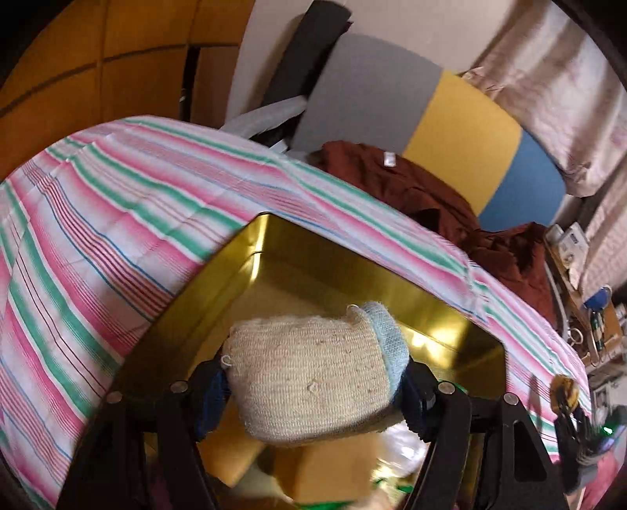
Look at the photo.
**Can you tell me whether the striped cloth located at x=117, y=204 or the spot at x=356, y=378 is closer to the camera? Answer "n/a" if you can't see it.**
It's the spot at x=356, y=378.

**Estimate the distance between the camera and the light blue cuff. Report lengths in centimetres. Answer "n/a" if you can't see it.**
Roughly 8.6 cm from the viewpoint.

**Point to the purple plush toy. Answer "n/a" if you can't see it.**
n/a

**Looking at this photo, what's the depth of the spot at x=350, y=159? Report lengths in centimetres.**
The camera is 66.1 cm from the spot at x=350, y=159.

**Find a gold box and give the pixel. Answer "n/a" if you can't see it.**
x=250, y=251

